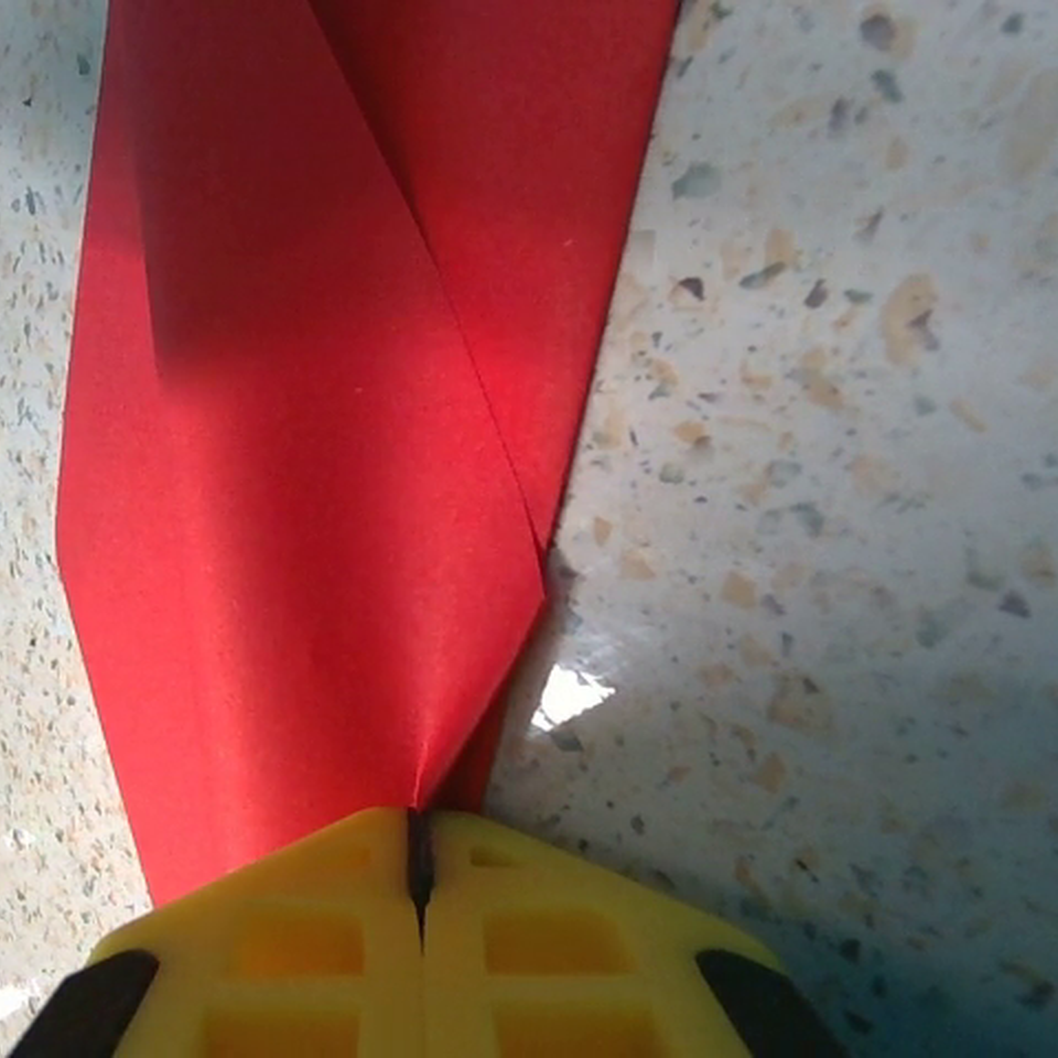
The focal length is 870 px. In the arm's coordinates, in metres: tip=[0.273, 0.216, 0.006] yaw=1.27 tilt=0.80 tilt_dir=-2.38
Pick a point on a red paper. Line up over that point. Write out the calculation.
Red paper: pixel (358, 210)
Going straight down, the gripper lands at: (444, 848)
Gap right in the picture ≈ -0.006 m
Gap up in the picture ≈ 0.068 m
Picture right, in the arm's axes = (cos(yaw), sin(yaw)) = (cos(1.27), sin(1.27)) = (0.296, 0.955)
Picture up, in the arm's axes = (-sin(yaw), cos(yaw)) = (-0.955, 0.296)
Move = gap right · picture right + gap up · picture up = -0.006 · (0.296, 0.955) + 0.068 · (-0.955, 0.296) = (-0.067, 0.014) m
Goal = tip + move = (0.273, 0.216) + (-0.067, 0.014) = (0.206, 0.230) m
Length of the move = √((-0.067)² + 0.014²) = 0.068 m
Lined up before the move (within 0.02 m)? 0.068 ≥ 0.02, so no
